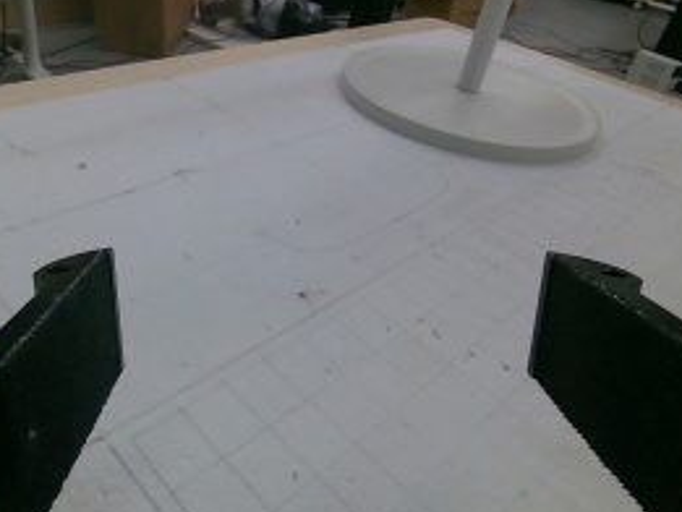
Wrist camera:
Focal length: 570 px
What depth would a depth sensor at the camera report for point column 286, row 239?
Answer: Approx. 28.6cm
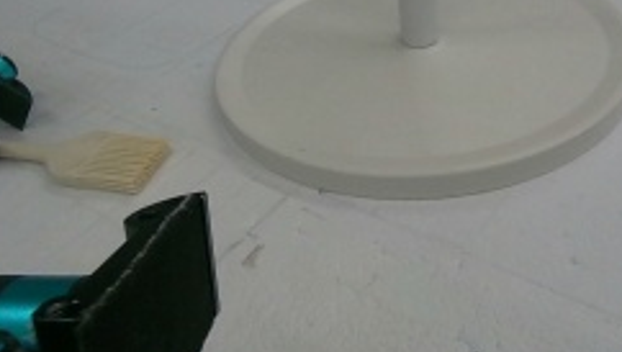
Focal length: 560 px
What depth would a depth sensor at the camera report for point column 145, row 62?
Answer: Approx. 33.6cm
